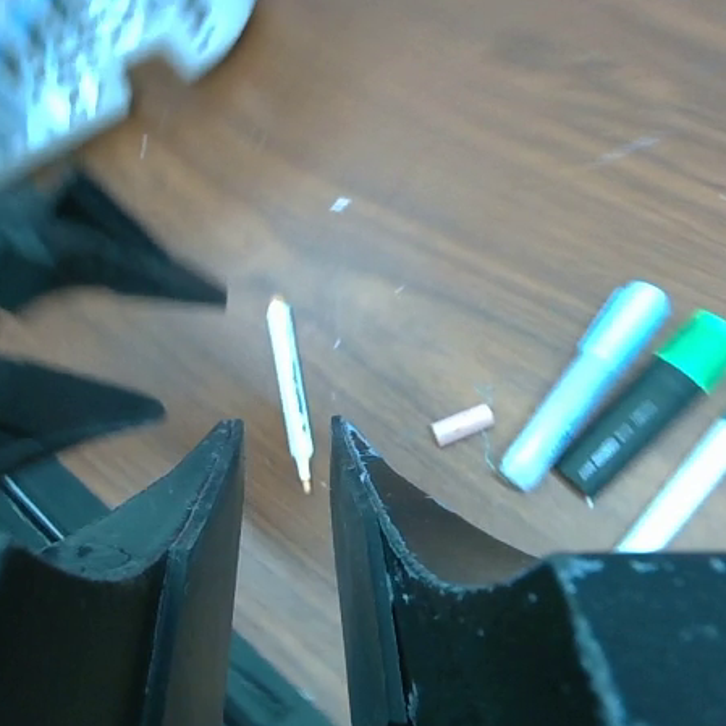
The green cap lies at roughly 30 centimetres from the camera.
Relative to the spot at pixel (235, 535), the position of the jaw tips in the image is higher.
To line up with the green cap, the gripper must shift right.
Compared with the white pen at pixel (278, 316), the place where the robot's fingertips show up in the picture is lower.
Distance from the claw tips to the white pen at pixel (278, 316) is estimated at 23 centimetres.
